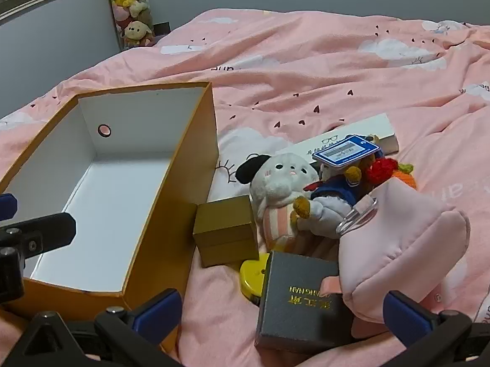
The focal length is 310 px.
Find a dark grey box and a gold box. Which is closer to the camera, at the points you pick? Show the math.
Dark grey box: pixel (301, 304), depth: about 24.4 cm
Gold box: pixel (226, 229), depth: about 30.3 cm
Compare the depths: 24.4 < 30.3
Closer to the camera: dark grey box
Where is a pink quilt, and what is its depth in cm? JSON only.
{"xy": [414, 74], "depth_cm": 59.6}
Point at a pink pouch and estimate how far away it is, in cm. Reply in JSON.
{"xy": [397, 245], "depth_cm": 17.9}
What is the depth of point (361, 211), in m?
0.253
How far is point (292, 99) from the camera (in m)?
0.528
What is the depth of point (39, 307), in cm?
20.7
